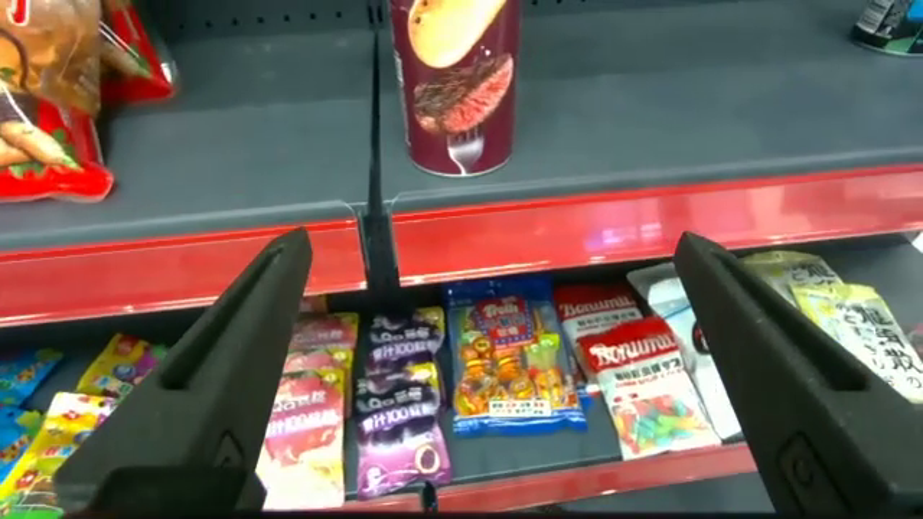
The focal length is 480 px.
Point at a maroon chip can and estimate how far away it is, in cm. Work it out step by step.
Pixel: (459, 87)
Opposite edges: (401, 88), (515, 88)
Size in the image = 515 - 401 = 114 px
Physical size: about 5.9 cm
Depth = focal length * physical size / size in the image = 480 * 5.9 / 114 = 24.8 cm
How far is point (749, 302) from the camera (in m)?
0.10
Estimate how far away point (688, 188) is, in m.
0.26
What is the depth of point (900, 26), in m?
0.37
